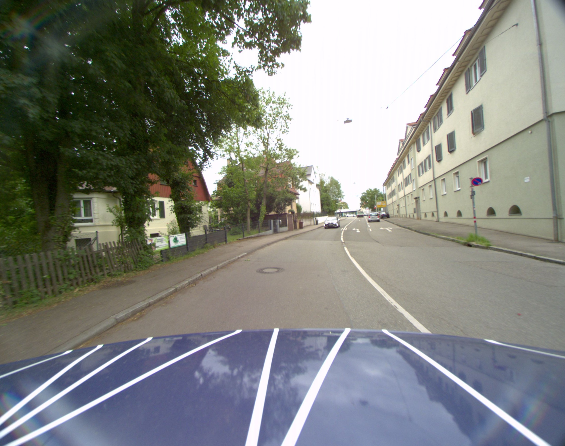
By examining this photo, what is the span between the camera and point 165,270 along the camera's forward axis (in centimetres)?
688

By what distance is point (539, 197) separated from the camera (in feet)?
29.6

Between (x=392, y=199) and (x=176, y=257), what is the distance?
55.5 m

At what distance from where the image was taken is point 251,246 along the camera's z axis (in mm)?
11822

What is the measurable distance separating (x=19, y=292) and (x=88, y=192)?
7.74 feet

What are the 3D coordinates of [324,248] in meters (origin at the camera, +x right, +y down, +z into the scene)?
(2.21, 1.38, 11.29)

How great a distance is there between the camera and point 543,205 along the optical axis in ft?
29.3

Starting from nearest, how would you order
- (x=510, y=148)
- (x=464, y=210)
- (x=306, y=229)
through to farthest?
(x=510, y=148) → (x=464, y=210) → (x=306, y=229)

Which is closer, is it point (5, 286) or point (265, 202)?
point (5, 286)

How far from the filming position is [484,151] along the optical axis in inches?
492

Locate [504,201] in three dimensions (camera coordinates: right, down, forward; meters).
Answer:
(11.49, -1.12, 11.26)

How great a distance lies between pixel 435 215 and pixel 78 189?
27.8 meters

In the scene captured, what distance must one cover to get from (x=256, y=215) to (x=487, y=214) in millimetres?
18235

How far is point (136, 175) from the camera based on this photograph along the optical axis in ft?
19.6

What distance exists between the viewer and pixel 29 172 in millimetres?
4532

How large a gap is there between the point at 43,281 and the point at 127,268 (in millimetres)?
1920

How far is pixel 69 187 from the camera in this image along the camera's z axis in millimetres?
4923

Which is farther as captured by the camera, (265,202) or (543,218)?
(265,202)

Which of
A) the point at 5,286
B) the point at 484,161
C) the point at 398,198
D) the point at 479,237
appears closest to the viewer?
the point at 5,286

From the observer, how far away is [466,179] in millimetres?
15050

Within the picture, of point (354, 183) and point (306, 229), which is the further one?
point (354, 183)

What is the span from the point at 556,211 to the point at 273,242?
39.9 ft

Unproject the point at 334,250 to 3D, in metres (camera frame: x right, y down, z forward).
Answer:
(2.59, 1.38, 10.64)
